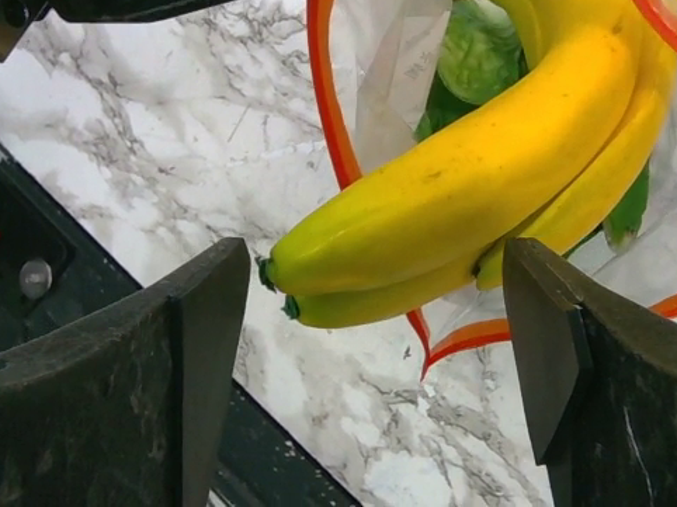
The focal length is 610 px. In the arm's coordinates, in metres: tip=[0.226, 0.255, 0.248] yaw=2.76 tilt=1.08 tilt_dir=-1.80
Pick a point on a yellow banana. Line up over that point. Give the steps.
Yellow banana: pixel (451, 194)
Where the gripper would land: (376, 249)
Offset right in the picture: about 0.020 m
Offset up in the picture: about 0.011 m
Picture right, in the arm's axes = (cos(yaw), sin(yaw)) = (cos(2.76), sin(2.76)) = (-0.928, 0.372)
Picture up, in the arm's axes = (-sin(yaw), cos(yaw)) = (-0.372, -0.928)
Move = offset right * picture right + offset up * picture up = 0.020 * (-0.928, 0.372) + 0.011 * (-0.372, -0.928) = (-0.023, -0.003) m
New position = tip + move = (0.226, 0.255) + (-0.023, -0.003) = (0.203, 0.252) m
Length of the move = sqrt((-0.023)^2 + (-0.003)^2) = 0.023 m
Already lined up (within 0.02 m)? 0.023 >= 0.02, so no
